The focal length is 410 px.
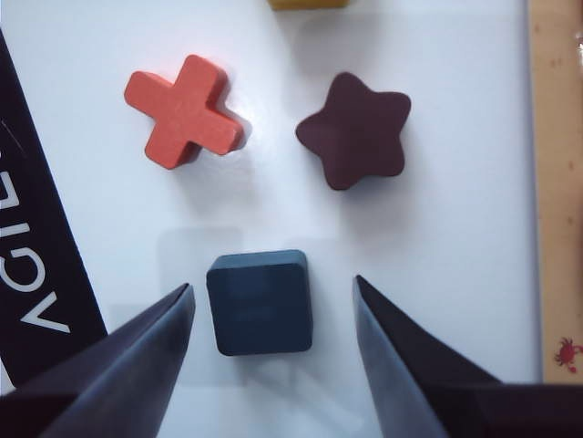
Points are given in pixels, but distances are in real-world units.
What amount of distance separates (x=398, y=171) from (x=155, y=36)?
88 millimetres

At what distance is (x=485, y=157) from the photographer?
0.136 meters

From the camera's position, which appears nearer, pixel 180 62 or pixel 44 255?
pixel 180 62

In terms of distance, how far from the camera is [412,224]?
0.474 ft

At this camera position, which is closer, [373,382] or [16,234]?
[373,382]

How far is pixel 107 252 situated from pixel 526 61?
156 mm

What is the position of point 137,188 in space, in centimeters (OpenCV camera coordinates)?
(-5.7, -1.0, 14.8)

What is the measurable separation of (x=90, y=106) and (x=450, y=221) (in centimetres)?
12.9

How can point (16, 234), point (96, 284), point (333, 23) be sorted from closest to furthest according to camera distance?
1. point (333, 23)
2. point (96, 284)
3. point (16, 234)

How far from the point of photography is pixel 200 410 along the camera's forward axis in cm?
17.3

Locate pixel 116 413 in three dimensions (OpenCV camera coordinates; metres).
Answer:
(-0.032, 0.034, 0.073)

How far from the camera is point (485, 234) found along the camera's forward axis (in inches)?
5.64

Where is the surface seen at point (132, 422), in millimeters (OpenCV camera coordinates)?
(-31, 38, 78)

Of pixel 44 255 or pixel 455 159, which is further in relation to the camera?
pixel 44 255

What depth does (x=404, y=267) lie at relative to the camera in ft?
0.490

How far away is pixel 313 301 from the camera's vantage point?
0.511 feet

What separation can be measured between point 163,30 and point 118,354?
0.335 feet

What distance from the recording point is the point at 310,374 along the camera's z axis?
16.5 centimetres

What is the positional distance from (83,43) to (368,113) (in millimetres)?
95

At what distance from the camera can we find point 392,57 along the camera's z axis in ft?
0.428

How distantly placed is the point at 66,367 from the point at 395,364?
59 millimetres

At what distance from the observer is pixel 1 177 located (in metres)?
0.192

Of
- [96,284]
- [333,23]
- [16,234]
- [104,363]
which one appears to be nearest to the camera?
[104,363]
